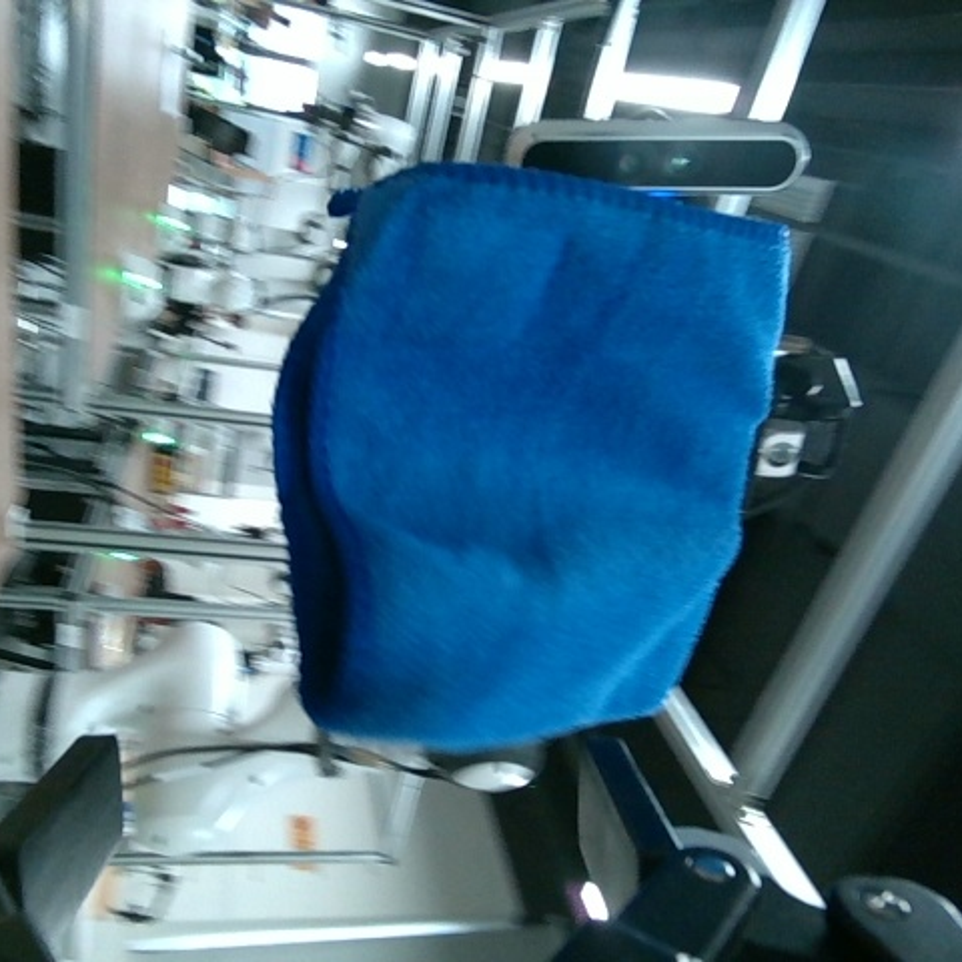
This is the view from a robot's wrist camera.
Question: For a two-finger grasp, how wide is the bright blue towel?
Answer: 9.4 cm.

